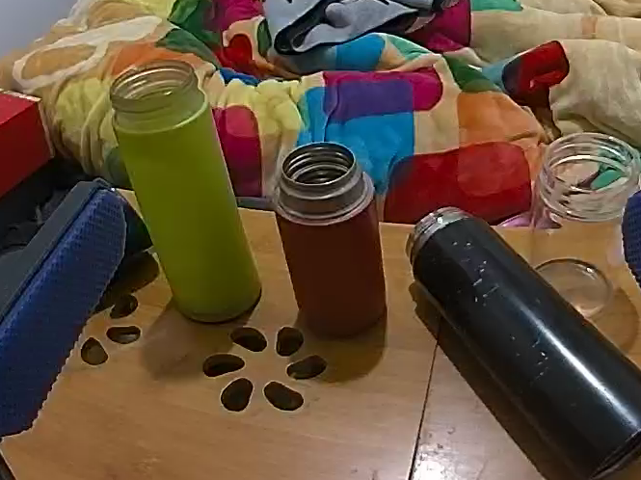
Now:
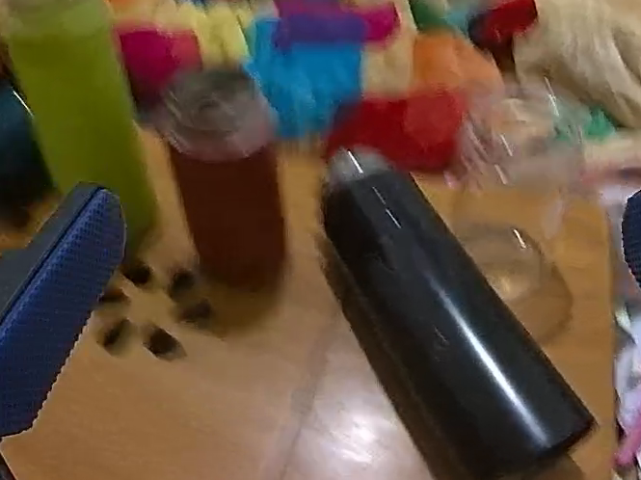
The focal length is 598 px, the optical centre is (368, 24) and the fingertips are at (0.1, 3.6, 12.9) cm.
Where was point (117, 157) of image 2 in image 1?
[222, 237]
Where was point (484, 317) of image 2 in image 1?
[574, 336]
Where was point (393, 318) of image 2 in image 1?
[492, 347]
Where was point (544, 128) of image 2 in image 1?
[593, 169]
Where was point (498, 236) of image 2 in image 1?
[567, 268]
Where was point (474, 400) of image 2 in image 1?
[576, 407]
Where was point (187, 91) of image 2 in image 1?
[292, 167]
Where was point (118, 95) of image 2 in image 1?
[222, 179]
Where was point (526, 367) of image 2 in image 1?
[618, 374]
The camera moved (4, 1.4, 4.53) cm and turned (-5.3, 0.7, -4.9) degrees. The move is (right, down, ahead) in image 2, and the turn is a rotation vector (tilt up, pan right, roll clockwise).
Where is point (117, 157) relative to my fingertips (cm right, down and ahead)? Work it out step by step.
Match in image 1: (222, 237)
Lens distortion: too large to triangulate
Depth ≈ 32.1 cm
Right of the camera ≈ -14.7 cm
Down from the camera ≈ 7.8 cm
Offset = (right, down, depth) - fingertips = (-14.7, 7.8, 32.1) - (0.1, 3.6, 12.9) = (-14.8, 4.2, 19.2) cm
Between the fingers? no
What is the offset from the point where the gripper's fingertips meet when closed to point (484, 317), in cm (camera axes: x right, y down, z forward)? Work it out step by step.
Match in image 1: (574, 336)
Lens distortion: too large to triangulate
Depth ≈ 24.9 cm
Right of the camera ≈ 5.4 cm
Down from the camera ≈ 13.6 cm
Offset = (right, down, depth) - fingertips = (5.4, 13.6, 24.9) - (0.1, 3.6, 12.9) = (5.3, 10.0, 12.0) cm
Between the fingers? no
